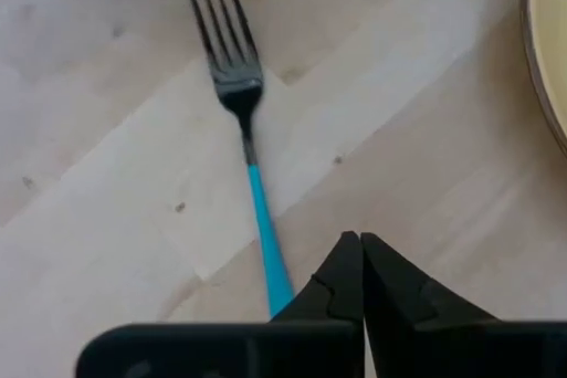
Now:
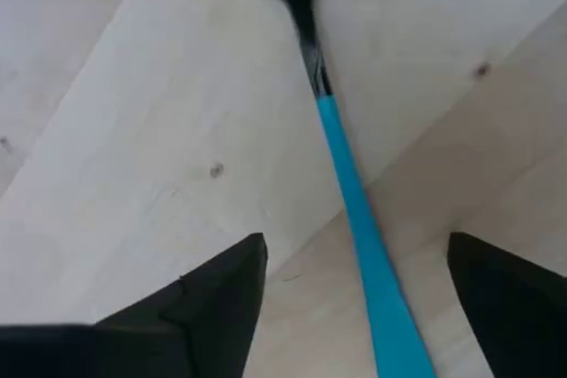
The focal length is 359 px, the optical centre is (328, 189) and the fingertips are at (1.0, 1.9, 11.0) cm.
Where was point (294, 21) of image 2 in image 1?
[240, 126]
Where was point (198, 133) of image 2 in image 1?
[172, 184]
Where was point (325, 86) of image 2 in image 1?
[254, 161]
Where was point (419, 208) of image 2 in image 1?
[304, 234]
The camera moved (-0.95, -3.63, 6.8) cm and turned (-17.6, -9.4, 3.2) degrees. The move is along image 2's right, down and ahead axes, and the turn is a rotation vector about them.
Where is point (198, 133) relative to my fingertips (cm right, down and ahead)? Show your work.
Match in image 1: (172, 184)
Lens distortion: small
With the camera's turn undone = (172, 184) rotated by (17.6, 9.4, -3.2) degrees = (229, 80)
Shift in y = 80 - 133 = -53 px
Pixels from centre = 80 - 189 = -109 px
Depth = (focal length * move down - pixels from centre * move ahead) / shift = (359 * (-3.63) - (-109) * 6.8) / (-53) = (-1303.17 - (-741.2)) / (-53) = -561.97 / (-53) = 10.6 cm
Right of the camera = (x - centre x) * depth / focal length = (198 - 328) * 10.6 / 359 = -3.8 cm
Down from the camera = (y - centre y) * depth / focal length = (133 - 189) * 10.6 / 359 = -1.7 cm
From the fingertips = (right, down, depth) - fingertips = (-3.8, -1.7, 10.6) - (1.0, 1.9, 11.0) = (-4.8, -3.6, -0.4) cm
Would the fingertips close on that exact spot? no
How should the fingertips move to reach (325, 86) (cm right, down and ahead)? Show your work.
Match in image 1: (254, 161)
Lens distortion: small
With the camera's turn undone = (254, 161) rotated by (17.6, 9.4, -3.2) degrees = (306, 48)
Shift in y = 48 - 86 = -38 px
Pixels from centre = 48 - 189 = -141 px
Depth = (focal length * move down - pixels from centre * move ahead) / shift = (359 * (-3.63) - (-141) * 6.8) / (-38) = (-1303.17 - (-958.8)) / (-38) = -344.37 / (-38) = 9.1 cm
Right of the camera = (x - centre x) * depth / focal length = (325 - 328) * 9.1 / 359 = -0.1 cm
Down from the camera = (y - centre y) * depth / focal length = (86 - 189) * 9.1 / 359 = -2.6 cm
From the fingertips = (right, down, depth) - fingertips = (-0.1, -2.6, 9.1) - (1.0, 1.9, 11.0) = (-1.1, -4.5, -1.9) cm
Would the fingertips close on that exact spot? no
